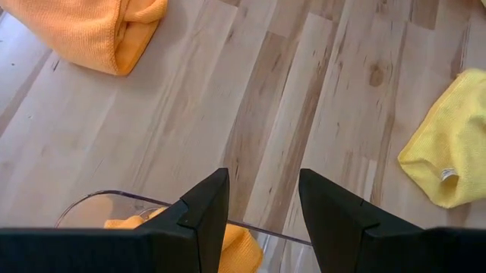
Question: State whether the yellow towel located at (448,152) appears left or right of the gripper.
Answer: right

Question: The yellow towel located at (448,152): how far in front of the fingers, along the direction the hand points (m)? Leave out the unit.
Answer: 0.162

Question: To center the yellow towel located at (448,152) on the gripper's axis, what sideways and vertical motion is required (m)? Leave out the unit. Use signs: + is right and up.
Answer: 0.223, -0.055

